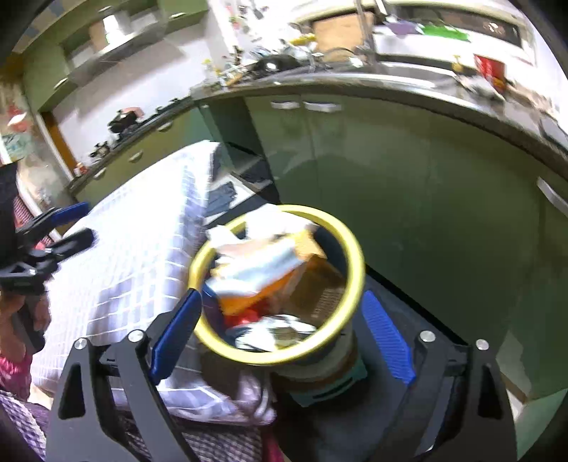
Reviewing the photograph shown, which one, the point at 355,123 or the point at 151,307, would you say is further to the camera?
the point at 355,123

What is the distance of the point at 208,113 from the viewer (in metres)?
1.332

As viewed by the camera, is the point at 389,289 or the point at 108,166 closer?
the point at 389,289

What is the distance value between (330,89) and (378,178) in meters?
0.263

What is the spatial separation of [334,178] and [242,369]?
24.06 inches

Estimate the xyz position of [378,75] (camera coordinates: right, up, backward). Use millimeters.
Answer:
(233, 383, -388)

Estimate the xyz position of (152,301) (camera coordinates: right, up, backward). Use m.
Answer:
(-0.153, -0.080, -0.216)

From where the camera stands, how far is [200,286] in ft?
0.930

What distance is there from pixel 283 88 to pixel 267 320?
667mm

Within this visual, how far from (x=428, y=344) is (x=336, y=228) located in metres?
0.222

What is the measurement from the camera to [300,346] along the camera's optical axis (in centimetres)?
18.7

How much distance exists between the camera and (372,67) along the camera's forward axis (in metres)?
0.593

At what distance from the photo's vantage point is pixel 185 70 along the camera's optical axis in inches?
60.79

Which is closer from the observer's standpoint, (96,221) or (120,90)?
(96,221)

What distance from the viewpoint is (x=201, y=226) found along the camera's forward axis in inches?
14.71

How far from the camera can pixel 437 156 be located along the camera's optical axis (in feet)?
1.091

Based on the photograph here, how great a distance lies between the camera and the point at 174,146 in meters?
1.483

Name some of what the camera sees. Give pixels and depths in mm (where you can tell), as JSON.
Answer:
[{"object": "sink", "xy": [390, 75]}, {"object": "purple checked cloth", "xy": [142, 242], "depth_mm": 308}, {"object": "yellow-rimmed trash bin", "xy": [356, 259], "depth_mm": 237}]
